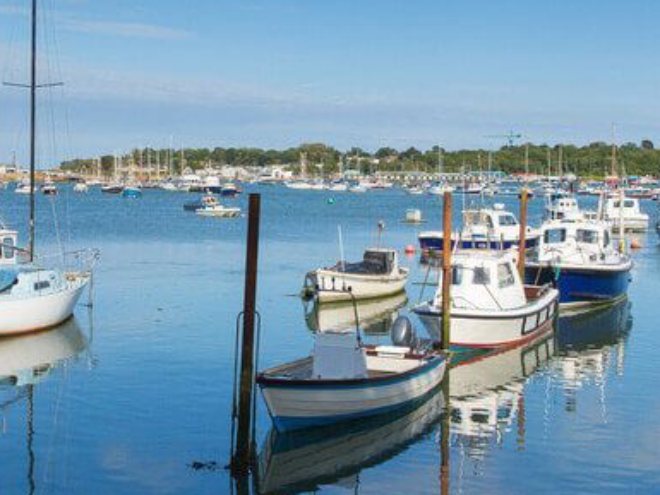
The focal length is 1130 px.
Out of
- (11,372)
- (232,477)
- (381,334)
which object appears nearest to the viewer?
(232,477)

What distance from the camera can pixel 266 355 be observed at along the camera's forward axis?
31.9 meters

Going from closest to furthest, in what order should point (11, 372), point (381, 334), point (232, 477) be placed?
1. point (232, 477)
2. point (11, 372)
3. point (381, 334)

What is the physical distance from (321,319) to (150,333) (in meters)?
7.14

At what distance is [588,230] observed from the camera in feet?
164

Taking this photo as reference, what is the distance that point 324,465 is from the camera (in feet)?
66.8

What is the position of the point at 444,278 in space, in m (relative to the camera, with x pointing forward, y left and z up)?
(29.38, -2.86, -0.79)

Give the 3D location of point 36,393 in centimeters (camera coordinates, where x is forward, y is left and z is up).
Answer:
(2544, 675, -338)

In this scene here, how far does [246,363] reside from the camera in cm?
1878

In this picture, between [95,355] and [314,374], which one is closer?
[314,374]

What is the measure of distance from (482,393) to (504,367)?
142 inches

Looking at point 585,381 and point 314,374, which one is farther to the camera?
point 585,381

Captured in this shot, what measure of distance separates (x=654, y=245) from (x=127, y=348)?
58.5 m

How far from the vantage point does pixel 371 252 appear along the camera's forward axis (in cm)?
4639

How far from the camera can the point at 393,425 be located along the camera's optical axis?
23.2 metres

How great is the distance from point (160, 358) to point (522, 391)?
9452mm

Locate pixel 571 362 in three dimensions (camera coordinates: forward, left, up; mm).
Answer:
(32735, -6652, -3215)

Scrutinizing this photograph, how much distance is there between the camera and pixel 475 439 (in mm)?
22945

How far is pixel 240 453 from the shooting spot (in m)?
19.0

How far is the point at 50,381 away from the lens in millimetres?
26875

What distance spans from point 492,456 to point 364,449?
237 centimetres

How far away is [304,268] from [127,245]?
1932cm
